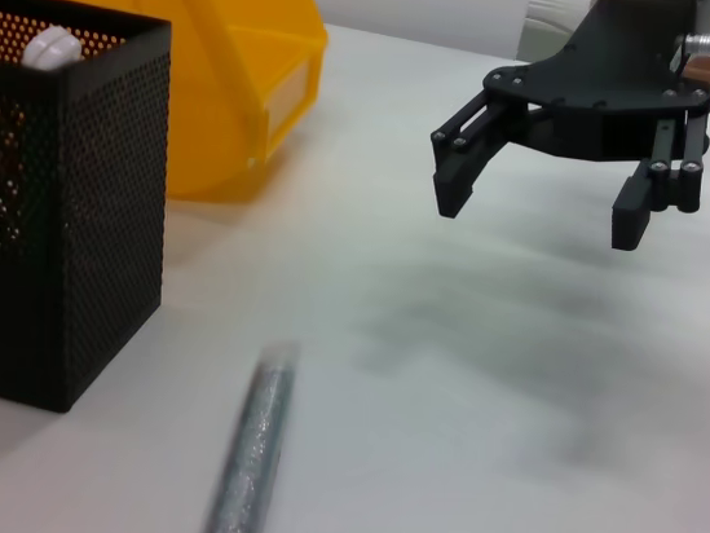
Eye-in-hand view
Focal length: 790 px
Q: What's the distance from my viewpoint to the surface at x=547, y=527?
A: about 24.0 cm
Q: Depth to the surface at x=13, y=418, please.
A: about 24.6 cm
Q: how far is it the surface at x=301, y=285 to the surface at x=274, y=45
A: about 18.1 cm
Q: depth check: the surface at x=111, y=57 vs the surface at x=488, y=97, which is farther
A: the surface at x=488, y=97
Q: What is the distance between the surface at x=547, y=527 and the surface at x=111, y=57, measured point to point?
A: about 18.7 cm
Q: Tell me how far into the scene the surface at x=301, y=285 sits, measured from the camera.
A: about 34.1 cm
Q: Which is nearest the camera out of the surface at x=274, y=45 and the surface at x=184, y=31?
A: the surface at x=184, y=31
